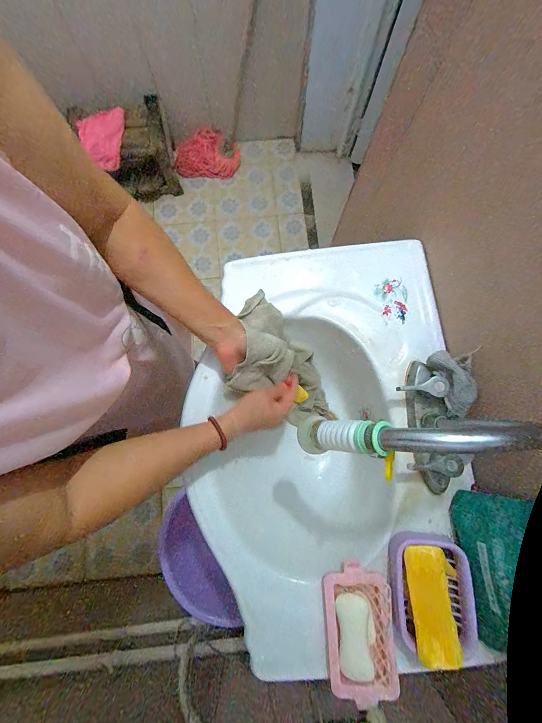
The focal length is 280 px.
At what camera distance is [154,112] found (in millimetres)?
1144

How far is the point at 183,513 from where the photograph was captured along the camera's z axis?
96.1cm

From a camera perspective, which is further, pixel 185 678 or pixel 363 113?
pixel 363 113

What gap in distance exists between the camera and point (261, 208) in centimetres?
138.0

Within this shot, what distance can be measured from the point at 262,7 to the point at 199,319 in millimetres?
1348

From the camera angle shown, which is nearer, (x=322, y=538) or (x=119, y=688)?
(x=322, y=538)

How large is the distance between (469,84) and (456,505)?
125.9 cm

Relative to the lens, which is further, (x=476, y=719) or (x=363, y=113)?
(x=363, y=113)

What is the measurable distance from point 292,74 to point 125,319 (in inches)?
55.14

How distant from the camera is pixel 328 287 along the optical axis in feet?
1.539

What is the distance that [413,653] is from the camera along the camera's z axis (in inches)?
12.95

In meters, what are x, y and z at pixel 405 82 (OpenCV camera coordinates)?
(0.469, -0.974, 0.986)

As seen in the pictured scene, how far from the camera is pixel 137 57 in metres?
1.024

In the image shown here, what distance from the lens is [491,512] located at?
0.343m

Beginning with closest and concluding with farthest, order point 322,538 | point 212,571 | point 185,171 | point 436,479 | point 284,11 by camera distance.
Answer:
point 436,479 → point 322,538 → point 212,571 → point 284,11 → point 185,171

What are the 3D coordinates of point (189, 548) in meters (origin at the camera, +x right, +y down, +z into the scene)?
(-0.248, 0.567, 0.857)

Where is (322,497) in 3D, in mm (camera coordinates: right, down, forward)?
(93, 243, 504)

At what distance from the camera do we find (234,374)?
425mm

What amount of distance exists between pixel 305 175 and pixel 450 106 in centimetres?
63.3

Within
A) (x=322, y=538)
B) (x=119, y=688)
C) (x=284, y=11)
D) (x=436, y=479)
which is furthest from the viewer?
(x=284, y=11)

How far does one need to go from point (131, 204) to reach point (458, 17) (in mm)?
1103

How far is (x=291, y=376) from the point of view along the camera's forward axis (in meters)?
0.459

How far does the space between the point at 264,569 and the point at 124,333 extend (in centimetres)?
37.4
